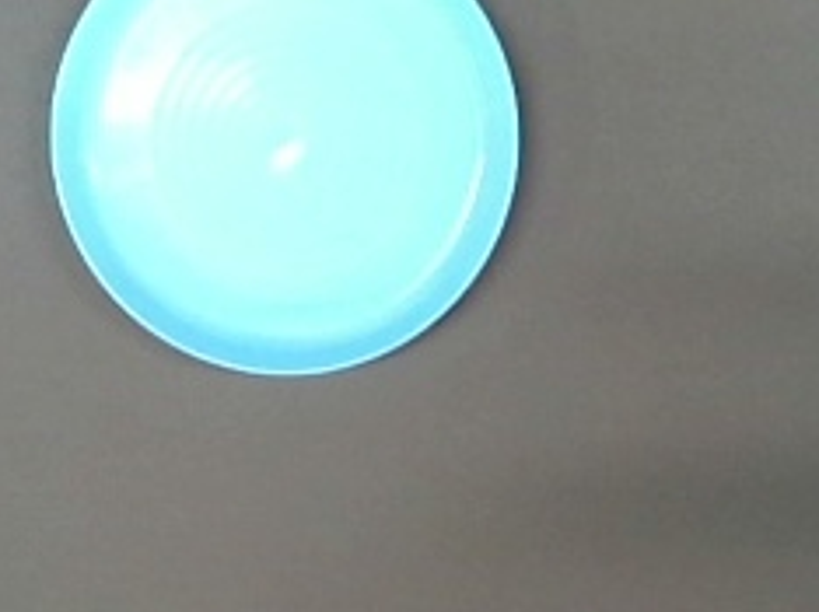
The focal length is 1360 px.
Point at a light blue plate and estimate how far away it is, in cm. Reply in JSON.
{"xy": [281, 106], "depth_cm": 54.7}
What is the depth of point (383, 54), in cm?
54.1
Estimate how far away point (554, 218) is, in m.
0.558
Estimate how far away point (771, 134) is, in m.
0.550
